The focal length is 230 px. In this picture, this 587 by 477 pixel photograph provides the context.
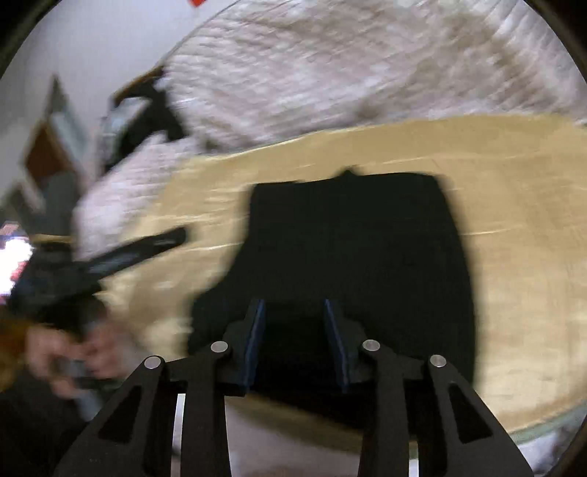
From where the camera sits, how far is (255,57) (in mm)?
413

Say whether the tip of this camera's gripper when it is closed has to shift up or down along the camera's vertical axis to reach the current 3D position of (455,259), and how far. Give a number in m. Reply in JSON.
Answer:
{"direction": "up", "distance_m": 0.027}

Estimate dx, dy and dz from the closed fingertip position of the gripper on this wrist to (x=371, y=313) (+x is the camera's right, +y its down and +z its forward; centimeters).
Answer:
(5.0, 0.6, 0.4)

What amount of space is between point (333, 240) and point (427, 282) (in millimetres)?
84

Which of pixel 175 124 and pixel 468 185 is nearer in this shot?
pixel 468 185

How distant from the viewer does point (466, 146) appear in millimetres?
218

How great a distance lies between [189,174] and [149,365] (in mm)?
567

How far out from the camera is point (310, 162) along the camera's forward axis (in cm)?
35.4

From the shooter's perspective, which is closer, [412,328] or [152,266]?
[412,328]

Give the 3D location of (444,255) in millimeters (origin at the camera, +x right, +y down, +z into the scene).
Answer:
(110, 7, 137)

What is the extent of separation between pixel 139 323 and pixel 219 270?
13.4cm

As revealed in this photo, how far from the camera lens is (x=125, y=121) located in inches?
18.77

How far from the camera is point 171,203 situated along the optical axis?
18.11 inches

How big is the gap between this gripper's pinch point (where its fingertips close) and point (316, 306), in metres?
0.028

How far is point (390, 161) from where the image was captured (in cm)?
26.2

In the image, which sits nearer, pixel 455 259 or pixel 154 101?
pixel 455 259

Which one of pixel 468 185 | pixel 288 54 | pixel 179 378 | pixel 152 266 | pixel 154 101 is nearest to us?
pixel 179 378

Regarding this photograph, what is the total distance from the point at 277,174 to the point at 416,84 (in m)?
0.349

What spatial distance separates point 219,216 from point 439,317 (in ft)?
1.120

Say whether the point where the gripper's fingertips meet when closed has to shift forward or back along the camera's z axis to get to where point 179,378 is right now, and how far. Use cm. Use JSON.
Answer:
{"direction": "back", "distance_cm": 6.8}

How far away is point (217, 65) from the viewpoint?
0.453 metres

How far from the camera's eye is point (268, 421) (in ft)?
0.351

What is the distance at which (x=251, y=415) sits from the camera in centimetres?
11.3

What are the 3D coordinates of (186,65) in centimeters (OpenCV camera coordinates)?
(-33.1, -56.8, 47.7)

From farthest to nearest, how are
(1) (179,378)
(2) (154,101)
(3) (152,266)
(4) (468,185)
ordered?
(2) (154,101)
(3) (152,266)
(4) (468,185)
(1) (179,378)

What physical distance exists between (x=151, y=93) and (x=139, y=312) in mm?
704

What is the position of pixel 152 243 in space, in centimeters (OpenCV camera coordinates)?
(-11.8, -0.2, 16.4)
